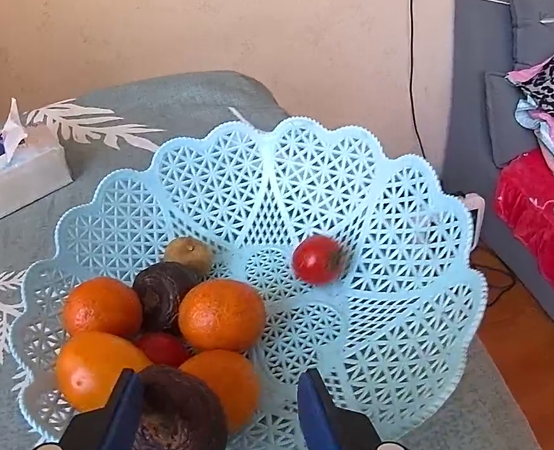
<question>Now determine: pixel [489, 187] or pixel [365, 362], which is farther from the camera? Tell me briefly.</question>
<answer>Pixel [489, 187].</answer>
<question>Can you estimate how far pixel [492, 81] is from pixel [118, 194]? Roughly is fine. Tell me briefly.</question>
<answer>About 1307 mm.</answer>
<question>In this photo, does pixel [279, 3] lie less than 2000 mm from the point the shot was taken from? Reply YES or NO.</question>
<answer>YES</answer>
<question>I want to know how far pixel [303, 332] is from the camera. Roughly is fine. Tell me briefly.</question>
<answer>188 mm.</answer>
